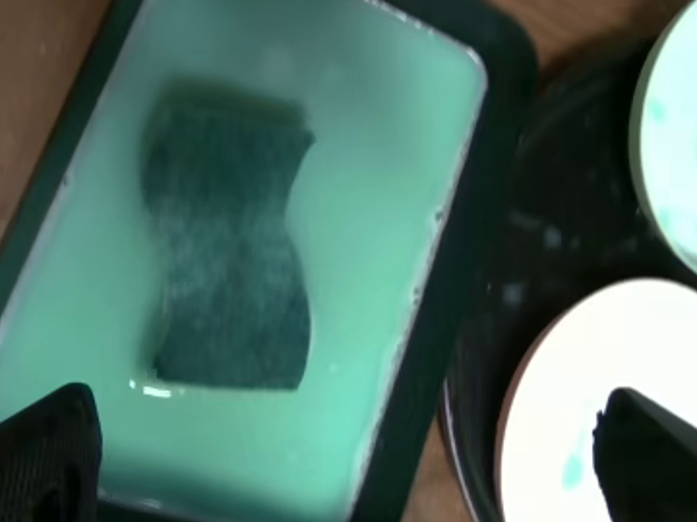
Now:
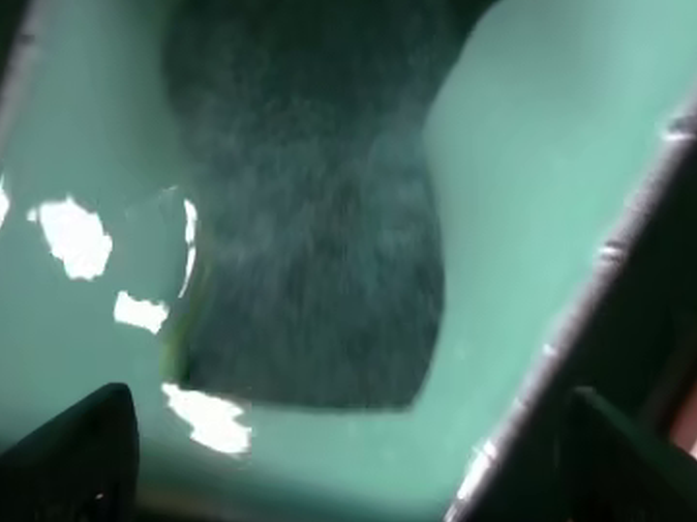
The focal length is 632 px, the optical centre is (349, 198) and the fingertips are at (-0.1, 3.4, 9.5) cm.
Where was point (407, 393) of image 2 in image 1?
[293, 378]
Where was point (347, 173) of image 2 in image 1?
[243, 235]
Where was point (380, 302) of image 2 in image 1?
[269, 314]
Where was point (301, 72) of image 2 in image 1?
[214, 182]
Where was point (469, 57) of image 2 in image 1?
[308, 179]
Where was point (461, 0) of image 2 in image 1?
[294, 143]
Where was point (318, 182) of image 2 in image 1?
[227, 240]
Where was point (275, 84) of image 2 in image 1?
[201, 189]
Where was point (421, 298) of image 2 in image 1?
[294, 316]
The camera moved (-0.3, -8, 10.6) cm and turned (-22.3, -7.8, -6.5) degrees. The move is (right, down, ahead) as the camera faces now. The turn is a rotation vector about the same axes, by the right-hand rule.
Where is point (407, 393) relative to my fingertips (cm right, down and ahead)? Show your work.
In image 1: (293, 378)
Lens distortion: small
Corrected for the turn = (293, 378) rotated by (22.3, 7.8, 6.5) degrees = (375, 125)
Shift in y = 125 - 393 = -268 px
Pixels from centre = 125 - 198 = -73 px
Depth = (focal length · move down - pixels from centre · move ahead) / shift = (632 · (-8) - (-73) · 10.6) / (-268) = (-5056 - (-773.8)) / (-268) = -4282.2 / (-268) = 16.0 cm
Right of the camera = (x - centre x) · depth / focal length = (407 - 349) · 16.0 / 632 = 1.5 cm
Down from the camera = (y - centre y) · depth / focal length = (393 - 198) · 16.0 / 632 = 4.9 cm
From the fingertips = (right, down, depth) - fingertips = (1.5, 4.9, 16.0) - (-0.1, 3.4, 9.5) = (1.6, 1.5, 6.5) cm
Between the fingers? no
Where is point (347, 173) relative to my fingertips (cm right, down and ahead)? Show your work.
In image 1: (243, 235)
Lens distortion: small
Corrected for the turn = (243, 235) rotated by (22.3, 7.8, 6.5) degrees = (338, -26)
Shift in y = -26 - 173 = -199 px
Pixels from centre = -26 - 198 = -224 px
Depth = (focal length · move down - pixels from centre · move ahead) / shift = (632 · (-8) - (-224) · 10.6) / (-199) = (-5056 - (-2374.4)) / (-199) = -2681.6 / (-199) = 13.5 cm
Right of the camera = (x - centre x) · depth / focal length = (347 - 349) · 13.5 / 632 = 0.0 cm
Down from the camera = (y - centre y) · depth / focal length = (173 - 198) · 13.5 / 632 = -0.5 cm
From the fingertips = (right, down, depth) - fingertips = (0.0, -0.5, 13.5) - (-0.1, 3.4, 9.5) = (0.1, -3.9, 4.0) cm
Between the fingers? no
